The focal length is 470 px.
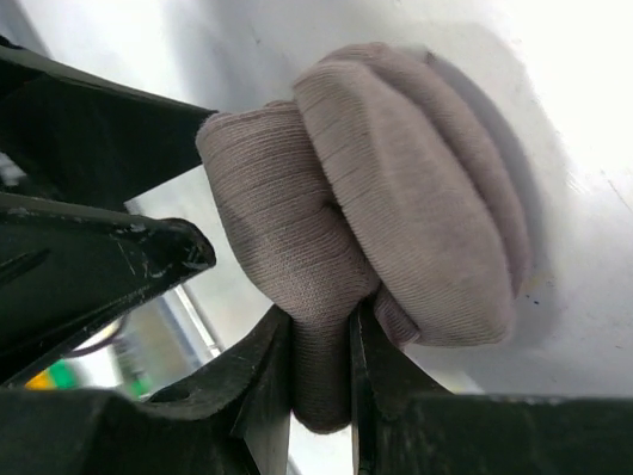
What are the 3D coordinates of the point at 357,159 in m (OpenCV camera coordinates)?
(0.009, -0.017, 0.101)

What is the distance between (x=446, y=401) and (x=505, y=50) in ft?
0.259

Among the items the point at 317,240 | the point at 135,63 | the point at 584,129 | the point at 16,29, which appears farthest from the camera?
the point at 16,29

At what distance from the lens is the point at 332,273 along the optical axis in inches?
4.56

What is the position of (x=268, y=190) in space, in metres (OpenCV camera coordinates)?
(-0.011, -0.011, 0.114)

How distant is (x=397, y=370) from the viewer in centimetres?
8.6

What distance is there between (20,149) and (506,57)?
16.2 centimetres

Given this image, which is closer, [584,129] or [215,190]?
[584,129]

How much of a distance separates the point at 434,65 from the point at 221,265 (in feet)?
0.649

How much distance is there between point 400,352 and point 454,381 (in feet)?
0.182

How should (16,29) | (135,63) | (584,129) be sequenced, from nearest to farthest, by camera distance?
1. (584,129)
2. (135,63)
3. (16,29)

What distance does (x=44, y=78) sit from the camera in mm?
156

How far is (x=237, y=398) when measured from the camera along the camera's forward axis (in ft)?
0.234

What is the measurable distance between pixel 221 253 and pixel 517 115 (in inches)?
7.93

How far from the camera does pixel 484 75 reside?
9.5 centimetres

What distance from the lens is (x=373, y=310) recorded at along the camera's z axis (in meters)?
0.121

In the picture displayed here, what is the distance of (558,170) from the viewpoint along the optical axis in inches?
3.51

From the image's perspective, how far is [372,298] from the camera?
12.3 cm

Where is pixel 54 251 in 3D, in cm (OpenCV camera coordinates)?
(-6.0, 0.3, 11.0)

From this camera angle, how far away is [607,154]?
3.17 inches

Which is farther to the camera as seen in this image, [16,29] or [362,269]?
[16,29]

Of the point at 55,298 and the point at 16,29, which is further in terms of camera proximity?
the point at 16,29
